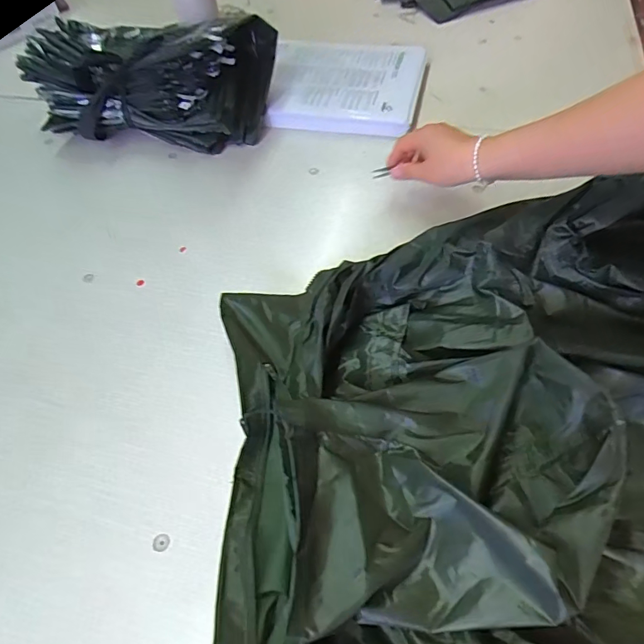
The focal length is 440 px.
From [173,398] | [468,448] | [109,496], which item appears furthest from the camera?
[173,398]

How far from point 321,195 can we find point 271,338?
24.5 centimetres

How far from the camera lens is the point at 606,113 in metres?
0.376

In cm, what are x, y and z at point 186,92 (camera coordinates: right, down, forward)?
(-18.5, -31.4, 60.7)

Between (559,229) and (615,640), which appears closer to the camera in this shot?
(615,640)

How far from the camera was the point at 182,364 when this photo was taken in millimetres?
468

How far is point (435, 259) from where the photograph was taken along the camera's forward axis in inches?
17.81

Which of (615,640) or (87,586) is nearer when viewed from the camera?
(615,640)

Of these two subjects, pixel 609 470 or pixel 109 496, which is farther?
pixel 109 496

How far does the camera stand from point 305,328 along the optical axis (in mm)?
456

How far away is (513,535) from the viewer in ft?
0.948

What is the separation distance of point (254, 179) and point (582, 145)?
0.398 meters

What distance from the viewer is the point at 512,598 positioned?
0.291 metres

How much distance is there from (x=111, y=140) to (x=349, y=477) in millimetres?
614

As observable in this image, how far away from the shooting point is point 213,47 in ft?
1.875

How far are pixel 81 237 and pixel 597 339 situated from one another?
62.2cm

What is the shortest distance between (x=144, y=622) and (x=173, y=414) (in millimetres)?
170

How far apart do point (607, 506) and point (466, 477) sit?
9.4 cm

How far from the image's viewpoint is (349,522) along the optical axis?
1.077ft

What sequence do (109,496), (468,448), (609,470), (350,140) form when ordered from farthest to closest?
(350,140) > (109,496) > (468,448) > (609,470)

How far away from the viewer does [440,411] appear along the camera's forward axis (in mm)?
388

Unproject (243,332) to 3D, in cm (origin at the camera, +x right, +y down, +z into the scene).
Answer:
(-7.8, 1.0, 44.3)

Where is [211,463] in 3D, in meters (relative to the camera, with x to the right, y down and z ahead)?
(-0.102, 0.130, 0.410)
